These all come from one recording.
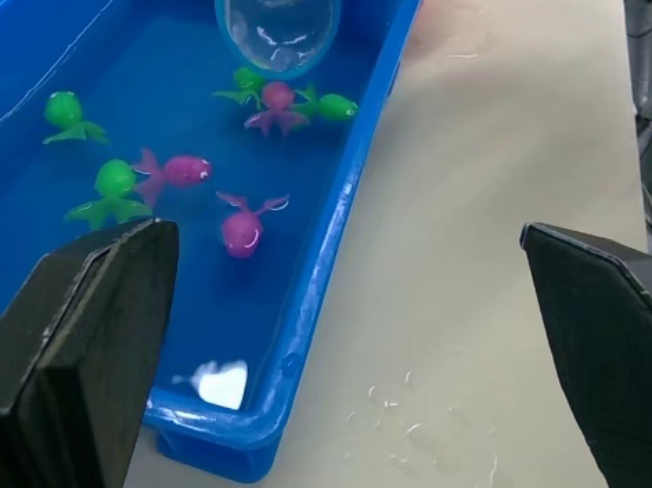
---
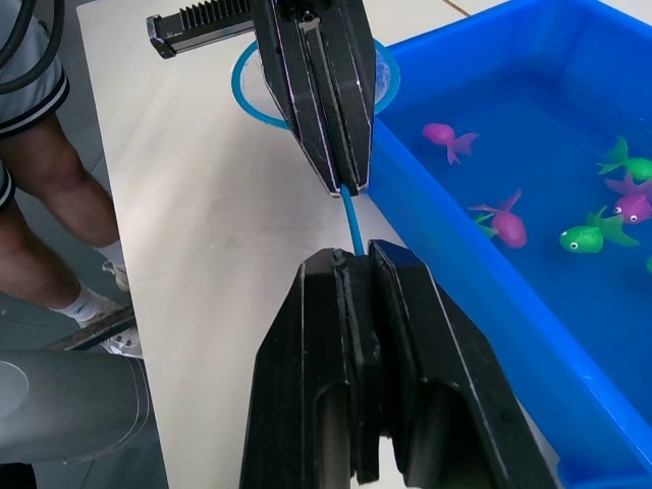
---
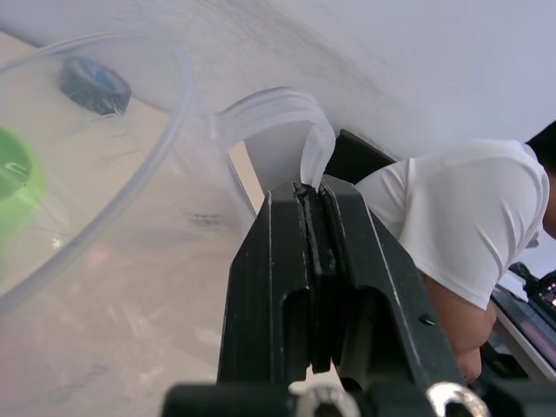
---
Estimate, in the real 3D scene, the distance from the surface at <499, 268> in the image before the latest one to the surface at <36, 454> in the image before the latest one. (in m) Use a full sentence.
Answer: Measured point to point, the surface at <499, 268> in the image before the latest one and the surface at <36, 454> in the image before the latest one are 0.366 metres apart.
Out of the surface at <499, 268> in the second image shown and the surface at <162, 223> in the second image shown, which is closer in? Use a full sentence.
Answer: In the comparison between the surface at <499, 268> in the second image shown and the surface at <162, 223> in the second image shown, the closer to the camera is the surface at <499, 268> in the second image shown.
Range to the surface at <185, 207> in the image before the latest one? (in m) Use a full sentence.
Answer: Seen from the camera, the surface at <185, 207> in the image before the latest one lies at a depth of 0.315 metres.
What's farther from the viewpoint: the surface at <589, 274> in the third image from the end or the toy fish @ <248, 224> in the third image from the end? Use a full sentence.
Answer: Between the toy fish @ <248, 224> in the third image from the end and the surface at <589, 274> in the third image from the end, the one that lies farther from the camera is the toy fish @ <248, 224> in the third image from the end.
